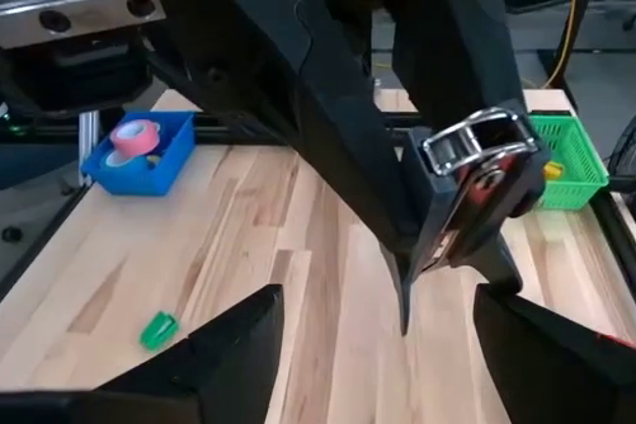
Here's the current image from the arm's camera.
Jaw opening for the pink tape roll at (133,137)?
Maybe 5.9 centimeters.
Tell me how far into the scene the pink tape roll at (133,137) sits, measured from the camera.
About 57.6 centimeters from the camera.
